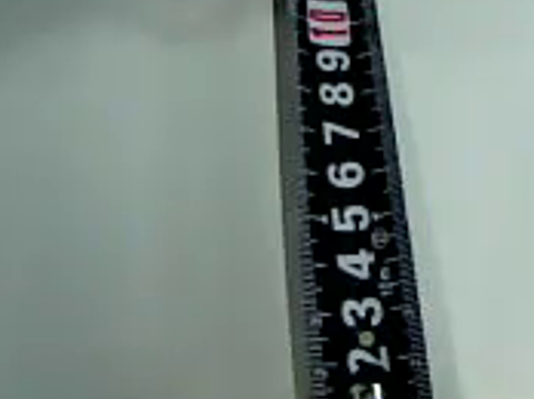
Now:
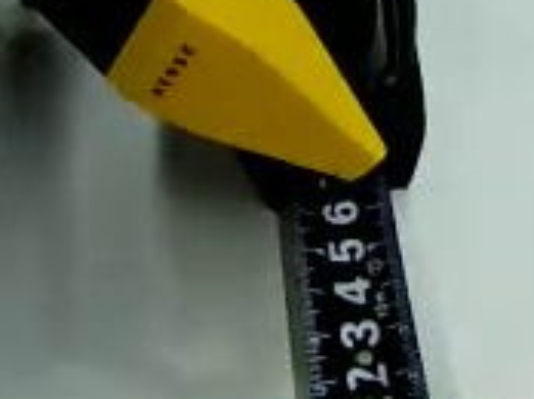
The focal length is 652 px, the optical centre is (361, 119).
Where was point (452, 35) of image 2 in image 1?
out of view
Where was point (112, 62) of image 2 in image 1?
out of view
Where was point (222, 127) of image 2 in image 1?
out of view
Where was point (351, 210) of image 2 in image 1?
out of view
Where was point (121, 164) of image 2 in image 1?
out of view
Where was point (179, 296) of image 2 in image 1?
out of view
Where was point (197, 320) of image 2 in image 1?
out of view
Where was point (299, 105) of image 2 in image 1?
out of view
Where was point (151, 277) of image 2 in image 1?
out of view
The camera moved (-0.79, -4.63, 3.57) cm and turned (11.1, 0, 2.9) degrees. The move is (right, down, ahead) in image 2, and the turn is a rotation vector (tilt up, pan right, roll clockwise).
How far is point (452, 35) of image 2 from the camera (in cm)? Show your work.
In image 1: out of view, so can't triangulate
Depth by eye ≈ 19.0 cm
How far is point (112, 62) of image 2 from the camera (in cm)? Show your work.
In image 1: out of view, so can't triangulate
Depth by eye ≈ 10.5 cm
